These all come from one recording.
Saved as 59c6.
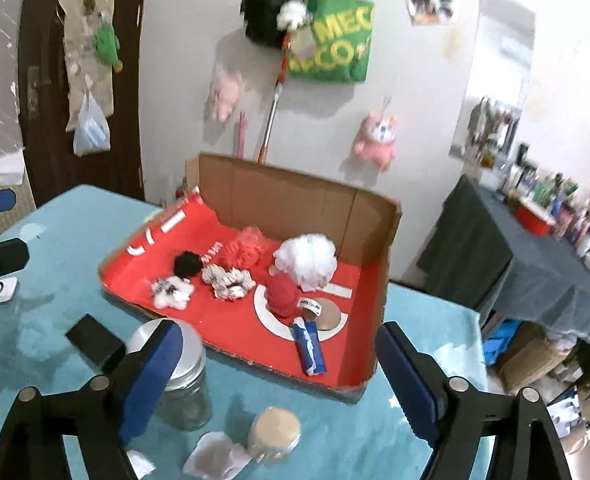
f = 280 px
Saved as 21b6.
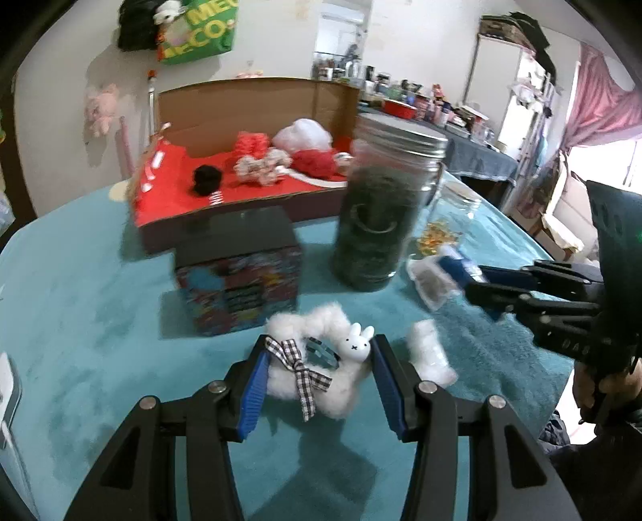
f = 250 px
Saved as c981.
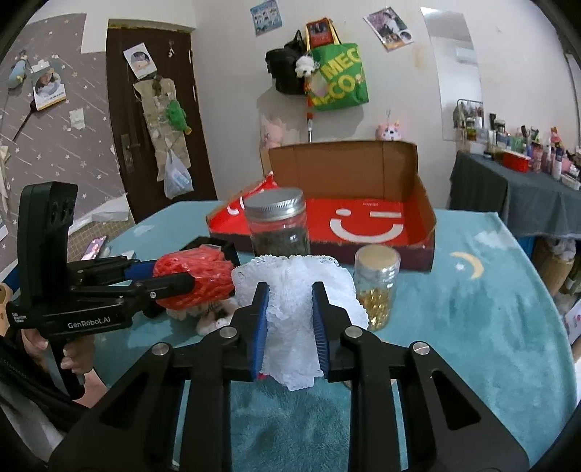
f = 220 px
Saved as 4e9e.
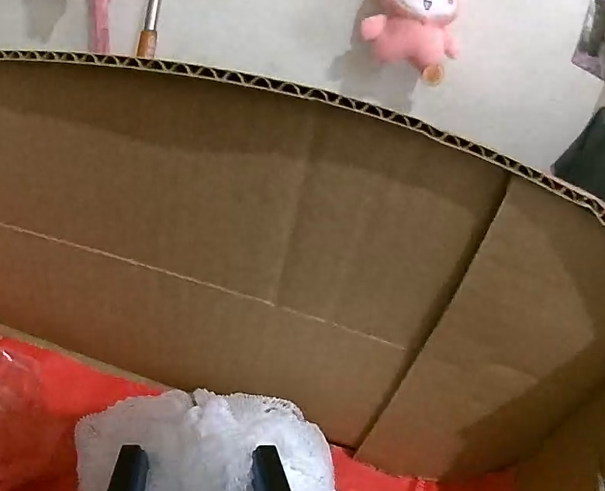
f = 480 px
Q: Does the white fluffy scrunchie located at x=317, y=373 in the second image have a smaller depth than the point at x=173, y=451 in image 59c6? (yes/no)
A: Yes
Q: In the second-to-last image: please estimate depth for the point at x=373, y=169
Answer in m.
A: 0.461 m
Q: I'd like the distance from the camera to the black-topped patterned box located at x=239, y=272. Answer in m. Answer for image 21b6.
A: 0.119 m
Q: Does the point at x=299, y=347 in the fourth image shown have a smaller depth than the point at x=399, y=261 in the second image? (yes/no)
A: Yes
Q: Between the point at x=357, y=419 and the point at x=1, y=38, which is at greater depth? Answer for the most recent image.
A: The point at x=1, y=38
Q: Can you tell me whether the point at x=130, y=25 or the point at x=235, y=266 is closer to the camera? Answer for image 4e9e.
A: The point at x=235, y=266
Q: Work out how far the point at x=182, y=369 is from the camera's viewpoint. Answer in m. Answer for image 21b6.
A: 0.129 m
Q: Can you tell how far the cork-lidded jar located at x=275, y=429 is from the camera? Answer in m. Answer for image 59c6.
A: 0.184 m
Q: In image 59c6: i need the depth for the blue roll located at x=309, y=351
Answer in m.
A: 0.316 m
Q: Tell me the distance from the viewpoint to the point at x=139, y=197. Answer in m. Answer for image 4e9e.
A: 0.134 m
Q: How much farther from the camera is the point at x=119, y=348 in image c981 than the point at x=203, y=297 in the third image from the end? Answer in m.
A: 0.070 m
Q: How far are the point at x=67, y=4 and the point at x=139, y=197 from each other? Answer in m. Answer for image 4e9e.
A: 1.121 m
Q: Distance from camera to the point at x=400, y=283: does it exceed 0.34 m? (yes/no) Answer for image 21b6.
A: No
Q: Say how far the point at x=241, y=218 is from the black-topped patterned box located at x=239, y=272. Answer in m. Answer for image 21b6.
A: 0.035 m
